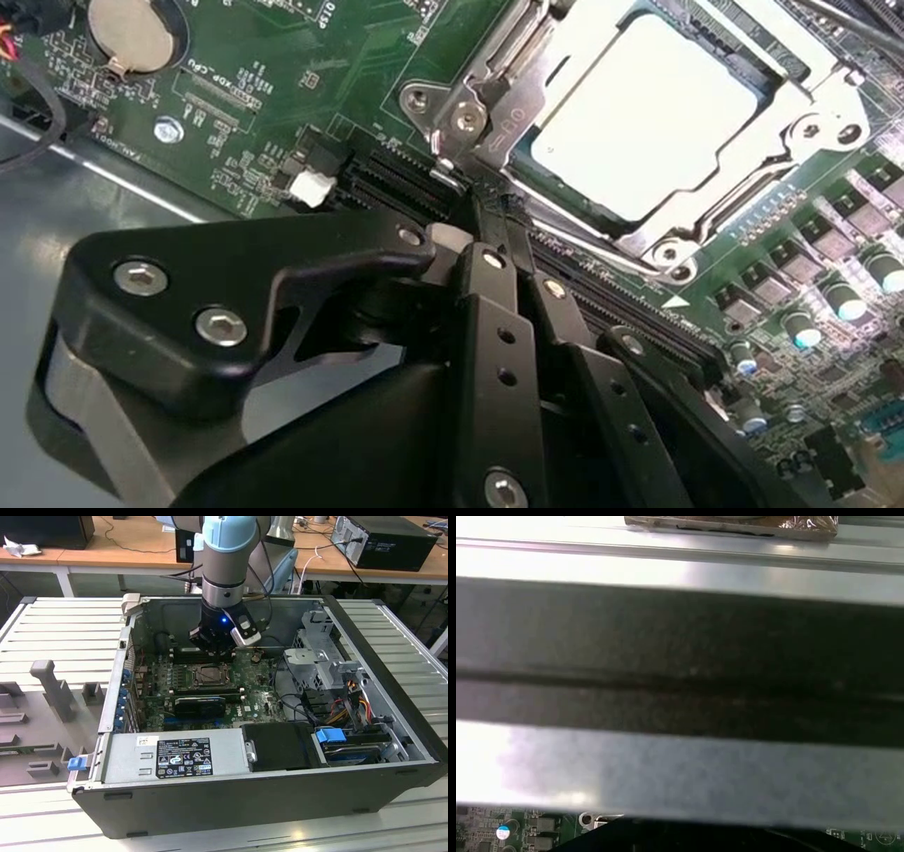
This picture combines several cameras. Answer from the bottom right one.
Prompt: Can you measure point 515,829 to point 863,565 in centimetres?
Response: It comes to 30.0 centimetres.

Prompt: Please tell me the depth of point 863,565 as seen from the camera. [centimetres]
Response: Maybe 21.1 centimetres.

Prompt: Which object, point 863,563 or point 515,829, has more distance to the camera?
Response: That's point 863,563.

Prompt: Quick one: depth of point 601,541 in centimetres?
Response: The camera is 21.0 centimetres from point 601,541.

